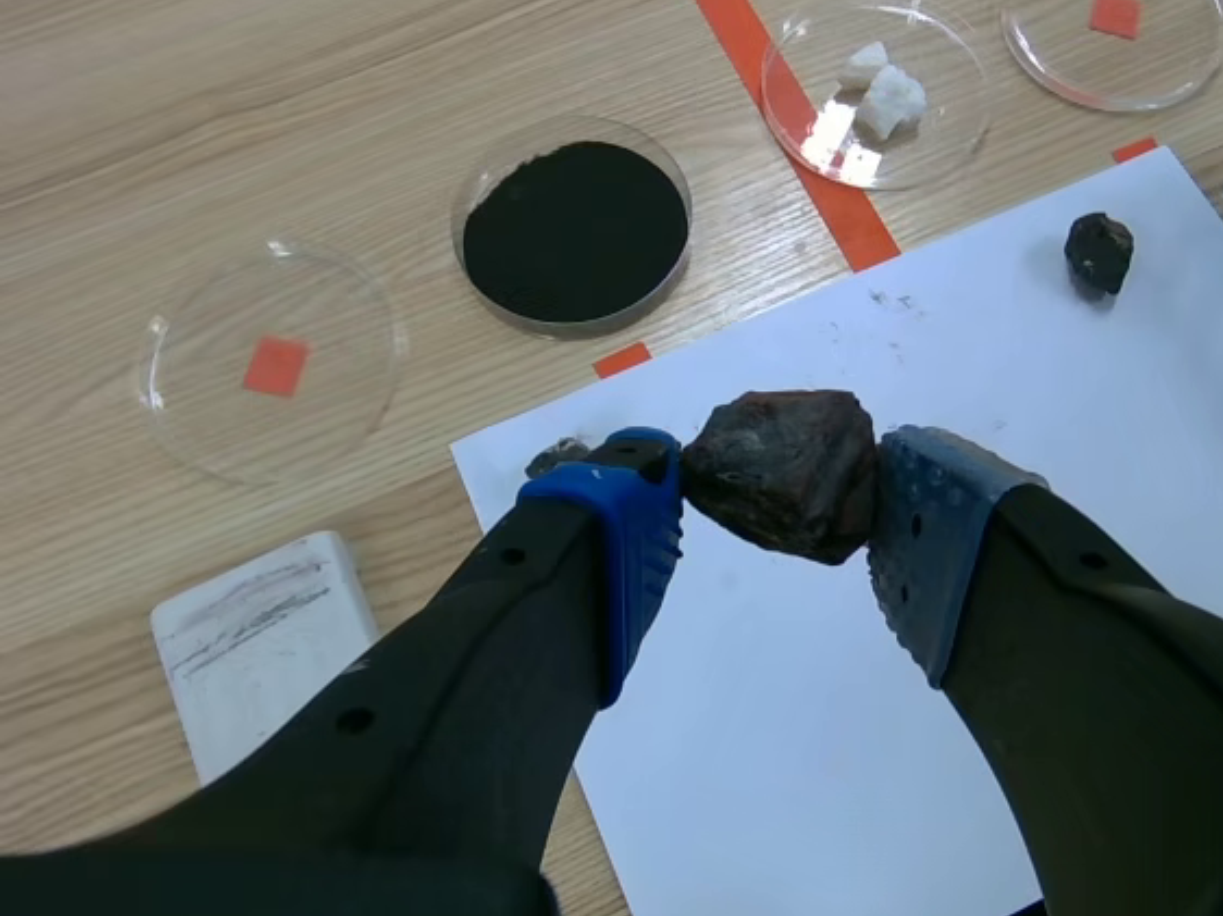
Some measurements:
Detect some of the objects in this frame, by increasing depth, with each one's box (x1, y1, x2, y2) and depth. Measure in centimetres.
- small black rock: [1064, 213, 1134, 296]; 29.9 cm
- orange tape: [594, 342, 651, 379]; 30.6 cm
- orange tape: [242, 335, 309, 398]; 30.7 cm
- petri dish: [139, 239, 405, 485]; 30.8 cm
- black powder: [461, 141, 688, 322]; 31.8 cm
- white stone: [855, 65, 927, 141]; 32.3 cm
- white stone: [838, 41, 888, 89]; 32.9 cm

